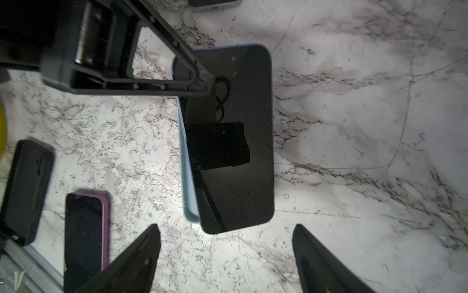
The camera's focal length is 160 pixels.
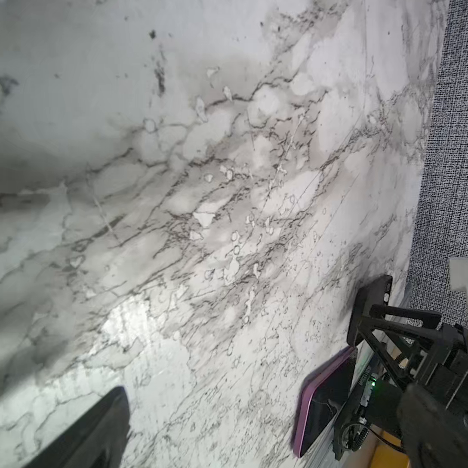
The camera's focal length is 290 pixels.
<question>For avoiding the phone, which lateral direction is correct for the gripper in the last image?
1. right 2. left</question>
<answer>2</answer>
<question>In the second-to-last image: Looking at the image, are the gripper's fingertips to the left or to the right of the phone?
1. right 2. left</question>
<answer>1</answer>
